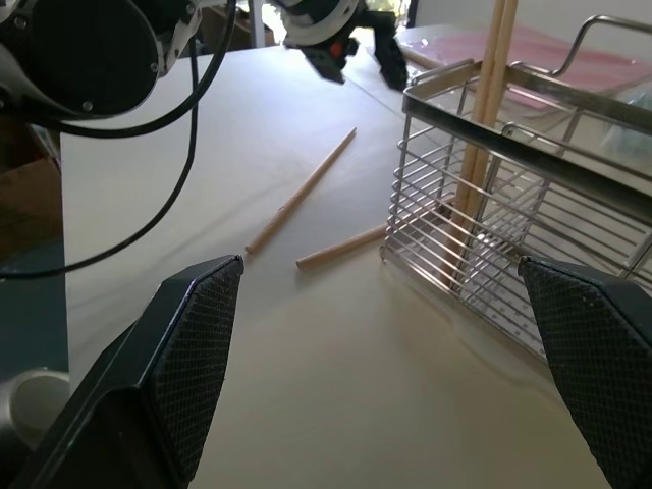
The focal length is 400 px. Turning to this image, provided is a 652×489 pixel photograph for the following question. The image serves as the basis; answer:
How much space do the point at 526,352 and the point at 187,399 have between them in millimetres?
248

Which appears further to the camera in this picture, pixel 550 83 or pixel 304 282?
pixel 304 282

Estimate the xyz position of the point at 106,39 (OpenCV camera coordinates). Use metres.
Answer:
(-0.100, -0.096, 0.185)

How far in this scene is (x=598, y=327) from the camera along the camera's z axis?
71 mm

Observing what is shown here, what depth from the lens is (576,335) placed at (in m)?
0.08

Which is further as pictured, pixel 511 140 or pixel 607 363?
pixel 511 140

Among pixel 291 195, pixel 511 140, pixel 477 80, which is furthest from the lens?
pixel 291 195

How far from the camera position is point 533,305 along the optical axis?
9.6 centimetres

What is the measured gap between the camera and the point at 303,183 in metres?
0.41

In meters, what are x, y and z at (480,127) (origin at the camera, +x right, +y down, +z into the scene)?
(0.075, -0.056, 0.190)

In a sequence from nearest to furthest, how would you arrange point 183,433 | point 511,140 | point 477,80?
point 183,433, point 511,140, point 477,80

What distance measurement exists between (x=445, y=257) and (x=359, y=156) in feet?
0.64

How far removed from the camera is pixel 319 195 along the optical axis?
39.3cm

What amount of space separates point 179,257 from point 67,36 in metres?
0.18

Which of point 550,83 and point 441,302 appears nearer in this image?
point 550,83

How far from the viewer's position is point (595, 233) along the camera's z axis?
344 millimetres

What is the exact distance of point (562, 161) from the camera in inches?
6.66

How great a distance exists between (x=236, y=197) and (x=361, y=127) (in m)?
0.20

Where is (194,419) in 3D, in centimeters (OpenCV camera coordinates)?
(-2.2, 3.0, 7.0)

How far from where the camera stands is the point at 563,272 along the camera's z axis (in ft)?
0.28

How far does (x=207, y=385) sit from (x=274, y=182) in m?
0.34

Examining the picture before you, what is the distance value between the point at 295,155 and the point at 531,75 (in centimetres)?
26.4

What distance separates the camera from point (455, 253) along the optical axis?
11.28 inches
